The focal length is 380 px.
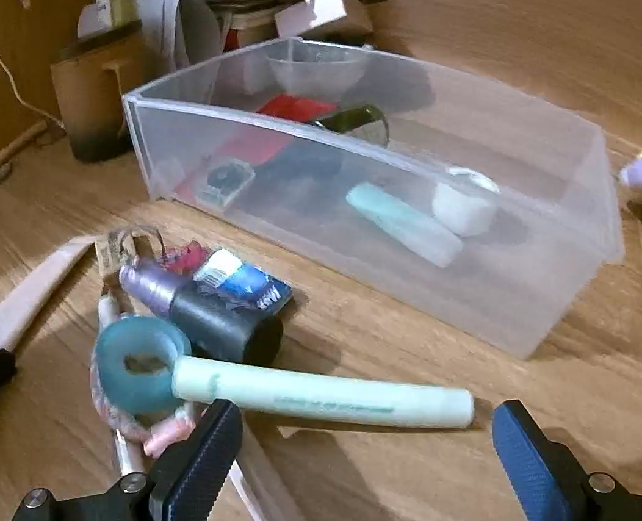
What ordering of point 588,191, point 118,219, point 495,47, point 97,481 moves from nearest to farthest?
point 97,481, point 588,191, point 118,219, point 495,47

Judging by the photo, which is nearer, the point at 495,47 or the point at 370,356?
the point at 370,356

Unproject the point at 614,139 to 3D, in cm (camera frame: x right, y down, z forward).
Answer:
(28.0, -13.2, 27.5)

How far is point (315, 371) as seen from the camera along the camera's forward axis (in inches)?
5.93

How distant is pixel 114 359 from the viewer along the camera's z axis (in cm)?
12.5

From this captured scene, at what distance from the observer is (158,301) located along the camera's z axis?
0.153 meters

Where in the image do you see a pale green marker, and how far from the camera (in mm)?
(323, 392), 123 mm

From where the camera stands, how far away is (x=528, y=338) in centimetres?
14.3

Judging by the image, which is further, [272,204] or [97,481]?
[272,204]

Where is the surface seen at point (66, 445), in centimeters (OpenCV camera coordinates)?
(-11.4, 7.3, 12.1)

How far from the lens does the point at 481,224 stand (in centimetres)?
12.4

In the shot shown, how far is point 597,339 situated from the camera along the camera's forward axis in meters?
0.157

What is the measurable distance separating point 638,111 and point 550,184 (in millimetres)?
158

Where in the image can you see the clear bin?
(555, 294)

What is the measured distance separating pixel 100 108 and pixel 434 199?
0.286 meters

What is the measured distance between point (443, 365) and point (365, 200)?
7.7 centimetres

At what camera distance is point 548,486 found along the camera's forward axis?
6.1 centimetres

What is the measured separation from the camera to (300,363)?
0.154 m

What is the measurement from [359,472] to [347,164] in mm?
115
